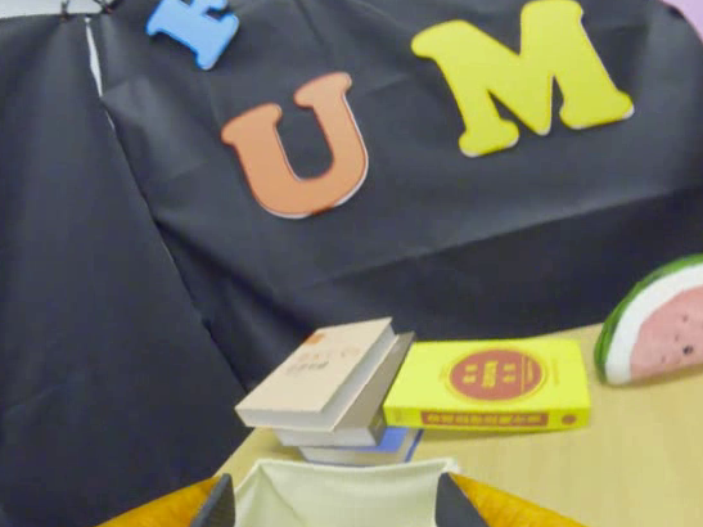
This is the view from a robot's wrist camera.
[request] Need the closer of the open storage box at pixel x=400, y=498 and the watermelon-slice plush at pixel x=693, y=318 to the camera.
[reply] the open storage box
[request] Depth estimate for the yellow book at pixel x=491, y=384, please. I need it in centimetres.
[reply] 49.8 cm
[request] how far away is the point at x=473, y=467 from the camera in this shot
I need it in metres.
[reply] 0.435 m
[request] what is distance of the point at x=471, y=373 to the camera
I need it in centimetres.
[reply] 53.3 cm
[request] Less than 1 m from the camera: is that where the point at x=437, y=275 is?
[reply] yes
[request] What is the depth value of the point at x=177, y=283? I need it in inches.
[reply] 40.8 in
